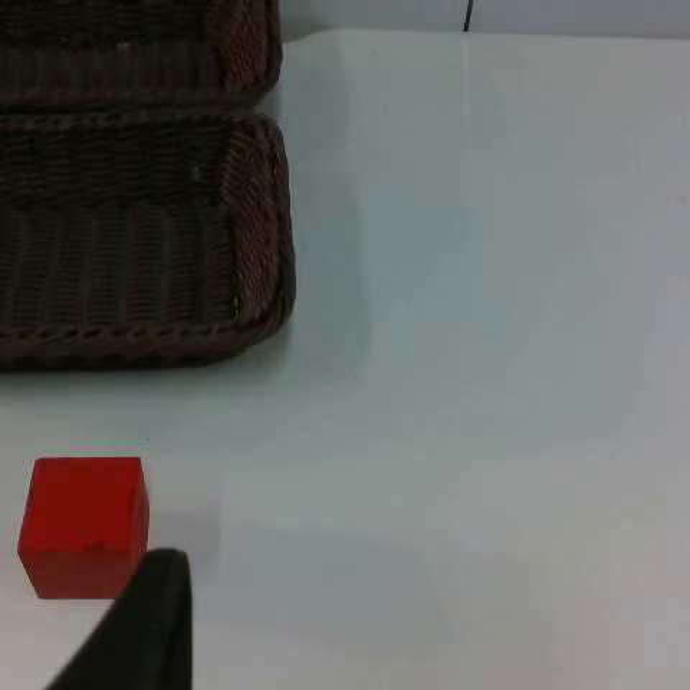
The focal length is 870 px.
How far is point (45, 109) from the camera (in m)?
0.555
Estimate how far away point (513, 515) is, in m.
0.428
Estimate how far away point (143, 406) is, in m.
0.482
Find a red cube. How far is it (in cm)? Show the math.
Pixel: (88, 509)
Endpoints: (84, 459), (84, 598)
Size in pixels = 598 - 459 = 139 px
Physical size: about 6.5 cm
Depth = focal length * physical size / size in pixels = 870 * 6.5 / 139 = 40.7 cm
